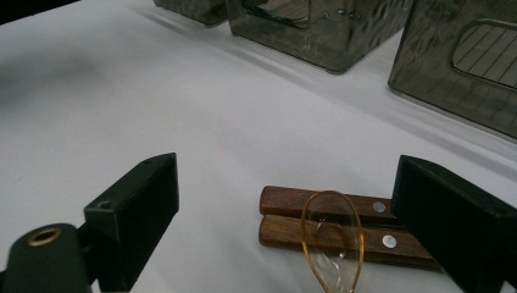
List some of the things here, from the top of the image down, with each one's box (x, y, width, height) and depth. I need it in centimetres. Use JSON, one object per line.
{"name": "gray transparent plastic basket", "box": [389, 0, 128, 140], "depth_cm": 14.9}
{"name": "gray transparent plastic basket", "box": [227, 0, 184, 73], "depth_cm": 20.8}
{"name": "clear amber plastic spoon", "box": [301, 190, 62, 103], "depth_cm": 13.0}

